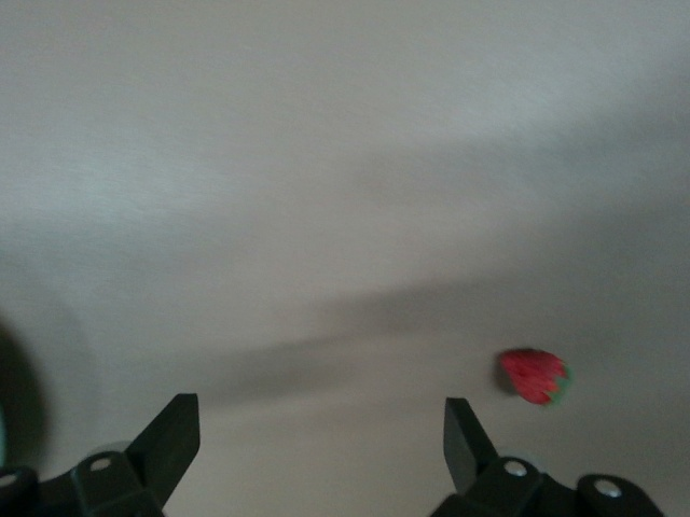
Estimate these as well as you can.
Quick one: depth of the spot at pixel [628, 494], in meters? 0.093 meters
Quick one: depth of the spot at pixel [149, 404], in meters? 0.252 meters
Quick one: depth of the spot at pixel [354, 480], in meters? 0.267 meters
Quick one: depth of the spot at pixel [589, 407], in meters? 0.261 meters
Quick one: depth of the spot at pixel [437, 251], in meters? 0.239 meters
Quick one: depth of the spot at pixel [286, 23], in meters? 0.213 meters
